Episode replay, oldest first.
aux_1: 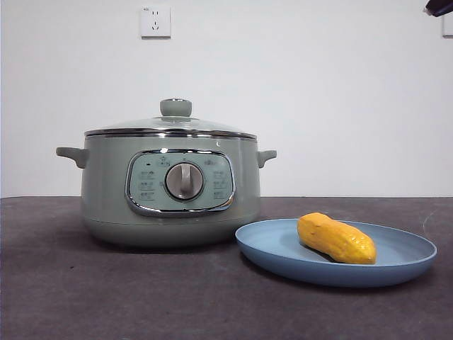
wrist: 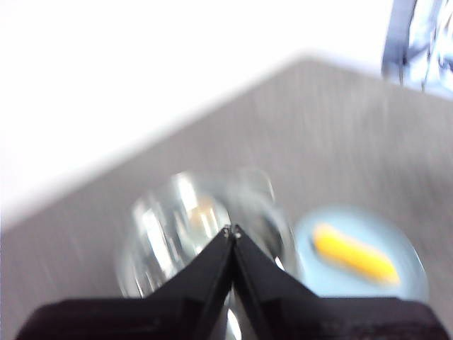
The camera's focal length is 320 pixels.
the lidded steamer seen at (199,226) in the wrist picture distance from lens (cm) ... 41.3
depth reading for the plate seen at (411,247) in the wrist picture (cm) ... 54.8
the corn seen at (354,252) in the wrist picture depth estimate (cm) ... 54.1
